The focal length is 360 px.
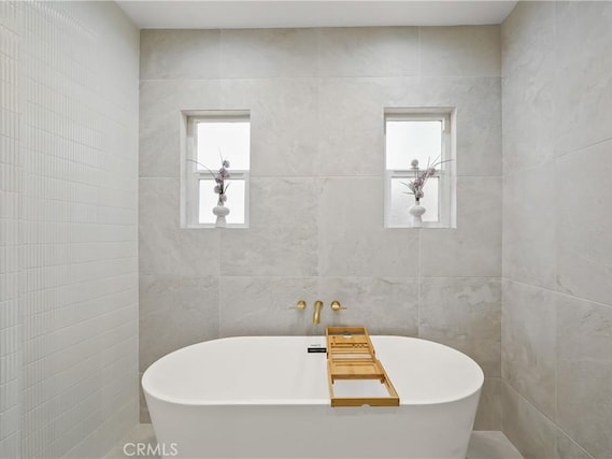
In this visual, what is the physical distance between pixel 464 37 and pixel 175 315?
8.42 feet

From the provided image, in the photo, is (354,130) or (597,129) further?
(354,130)

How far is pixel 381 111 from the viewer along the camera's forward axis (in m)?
2.32

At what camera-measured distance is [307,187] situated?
2348 millimetres

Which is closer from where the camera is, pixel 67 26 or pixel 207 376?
pixel 67 26

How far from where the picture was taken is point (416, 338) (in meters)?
2.31

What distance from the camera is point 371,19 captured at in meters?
2.25

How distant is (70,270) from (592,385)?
2.38 metres

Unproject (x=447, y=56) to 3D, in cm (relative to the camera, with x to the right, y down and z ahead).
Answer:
(90, -110, 230)

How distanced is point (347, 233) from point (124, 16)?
1.90 m

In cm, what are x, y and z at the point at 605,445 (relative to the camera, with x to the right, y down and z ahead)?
(117, 84, 140)

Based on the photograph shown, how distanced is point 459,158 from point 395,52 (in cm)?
79

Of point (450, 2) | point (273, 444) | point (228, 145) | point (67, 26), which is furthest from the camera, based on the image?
point (228, 145)

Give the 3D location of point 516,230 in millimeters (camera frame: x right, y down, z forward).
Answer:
(1231, 7, 2107)

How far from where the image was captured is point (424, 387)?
2.08 metres

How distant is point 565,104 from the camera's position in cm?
167

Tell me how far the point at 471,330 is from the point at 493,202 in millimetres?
820

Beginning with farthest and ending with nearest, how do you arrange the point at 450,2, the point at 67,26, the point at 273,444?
1. the point at 450,2
2. the point at 67,26
3. the point at 273,444

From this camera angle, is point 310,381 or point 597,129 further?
point 310,381

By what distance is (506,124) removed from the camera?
7.32ft

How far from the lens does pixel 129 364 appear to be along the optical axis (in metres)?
2.29

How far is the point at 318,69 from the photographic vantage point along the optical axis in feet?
7.68

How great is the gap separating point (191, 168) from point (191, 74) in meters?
0.60
